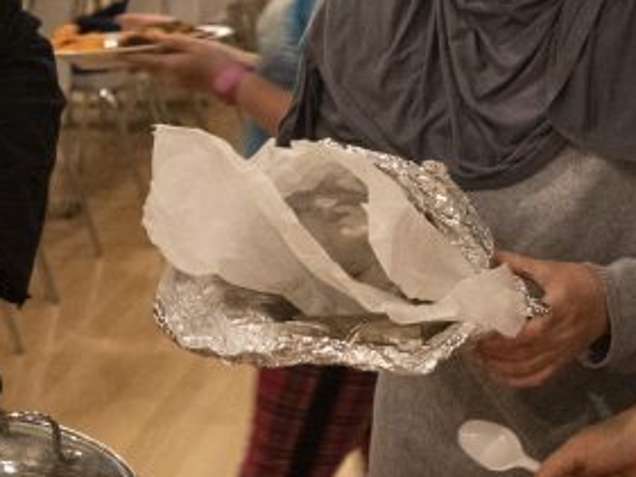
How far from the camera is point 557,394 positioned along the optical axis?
185 centimetres

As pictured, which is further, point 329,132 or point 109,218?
point 109,218

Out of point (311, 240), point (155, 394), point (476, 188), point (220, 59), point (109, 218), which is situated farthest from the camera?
point (109, 218)

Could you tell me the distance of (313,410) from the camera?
243 cm

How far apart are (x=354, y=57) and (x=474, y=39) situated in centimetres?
13

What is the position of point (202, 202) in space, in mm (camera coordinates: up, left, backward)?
(25, 79, -1548)

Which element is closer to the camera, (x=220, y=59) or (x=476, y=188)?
(x=476, y=188)

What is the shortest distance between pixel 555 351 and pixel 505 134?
0.22 metres

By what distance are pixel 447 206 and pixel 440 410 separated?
0.34 metres

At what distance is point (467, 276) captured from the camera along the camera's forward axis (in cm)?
154

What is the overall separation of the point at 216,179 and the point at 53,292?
388 centimetres

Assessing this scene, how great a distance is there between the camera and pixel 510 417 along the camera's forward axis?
1865 mm

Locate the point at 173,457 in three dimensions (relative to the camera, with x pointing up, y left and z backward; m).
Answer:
(-0.40, 0.26, -4.14)

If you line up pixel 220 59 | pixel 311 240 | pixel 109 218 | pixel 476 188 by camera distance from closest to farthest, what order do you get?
pixel 311 240 → pixel 476 188 → pixel 220 59 → pixel 109 218

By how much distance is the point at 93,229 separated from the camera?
5826mm

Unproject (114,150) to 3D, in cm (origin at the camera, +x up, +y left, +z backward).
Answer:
(28, 64, -718)

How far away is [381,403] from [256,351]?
47cm

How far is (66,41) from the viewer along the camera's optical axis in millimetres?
3500

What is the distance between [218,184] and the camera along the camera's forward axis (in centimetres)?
154

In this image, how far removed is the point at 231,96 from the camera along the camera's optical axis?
2.62 meters

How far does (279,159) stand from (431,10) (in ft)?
1.27

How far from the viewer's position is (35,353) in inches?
194
